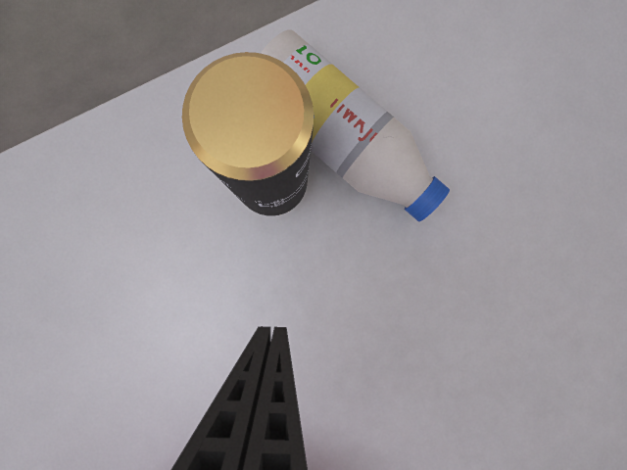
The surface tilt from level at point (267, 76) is 0 degrees.
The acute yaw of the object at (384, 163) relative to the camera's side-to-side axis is 41 degrees.
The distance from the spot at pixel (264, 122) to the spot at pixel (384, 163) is 0.107 m.
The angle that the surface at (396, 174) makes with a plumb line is 58 degrees.
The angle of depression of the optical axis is 86 degrees.
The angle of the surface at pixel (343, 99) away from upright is 80 degrees.
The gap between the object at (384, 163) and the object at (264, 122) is 0.005 m.
